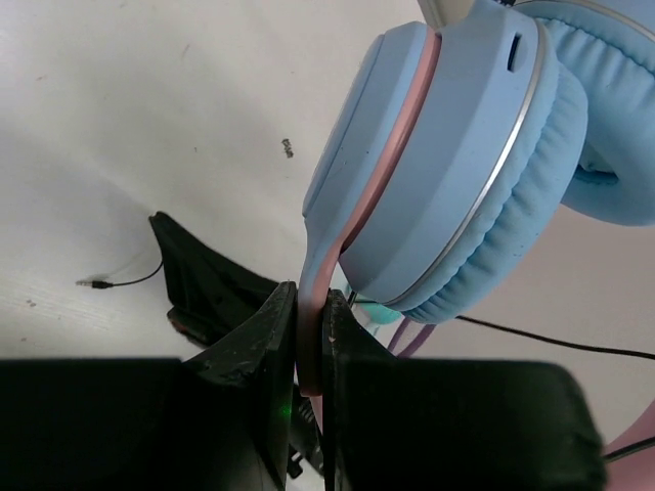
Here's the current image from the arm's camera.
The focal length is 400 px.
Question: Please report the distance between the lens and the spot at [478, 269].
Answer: 4.1 in

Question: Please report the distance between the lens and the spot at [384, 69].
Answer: 4.1 in

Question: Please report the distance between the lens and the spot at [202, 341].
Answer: 12.2 in

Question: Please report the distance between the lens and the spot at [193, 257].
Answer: 11.7 in

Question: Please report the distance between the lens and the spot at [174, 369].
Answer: 1.6 in

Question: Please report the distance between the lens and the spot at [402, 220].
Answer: 3.9 in

